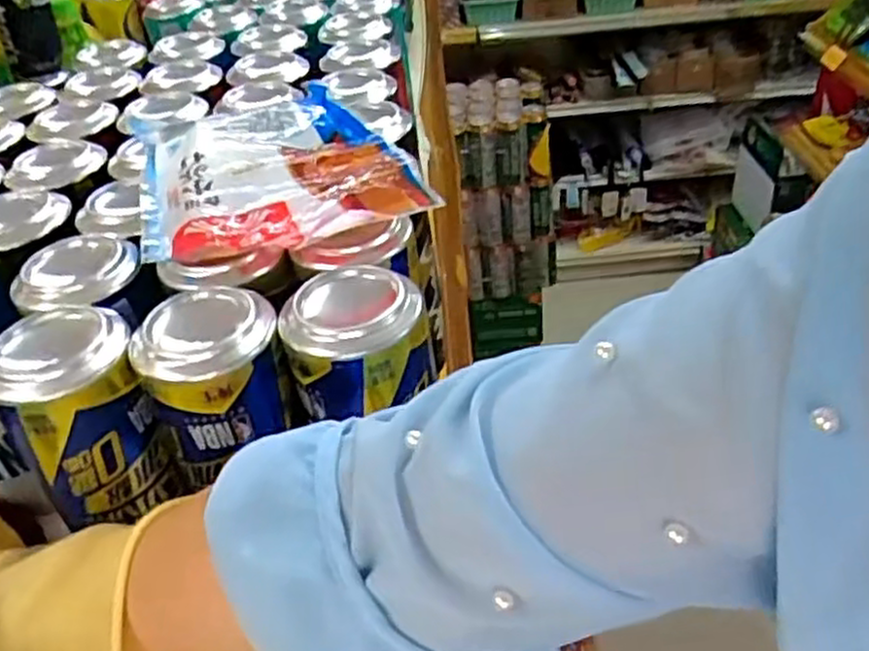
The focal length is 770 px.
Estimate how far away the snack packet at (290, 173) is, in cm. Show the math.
Endpoints: (140, 237), (419, 166)
Actual span ≈ 15.4 cm
Apparent span = √((419 - 140)² + (237 - 166)²) = 288 px
Depth = focal length · actual span / apparent span = 770 · 15.4 / 288 = 41.2 cm
